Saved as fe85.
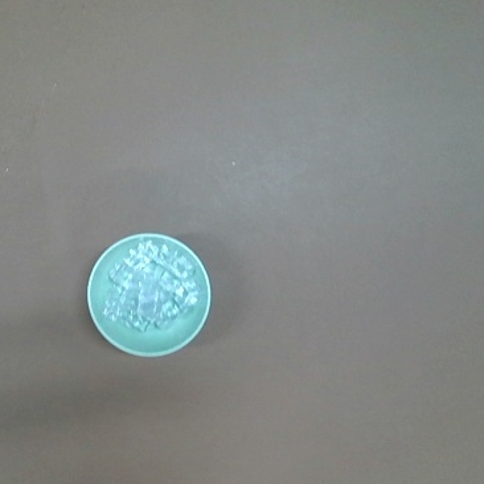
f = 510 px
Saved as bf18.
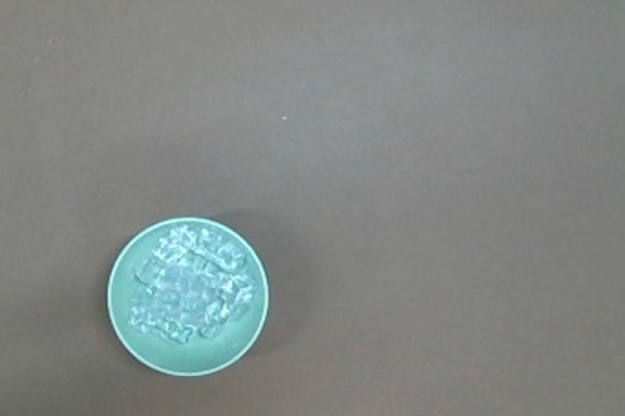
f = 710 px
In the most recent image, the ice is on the left.
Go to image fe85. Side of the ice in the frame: left.
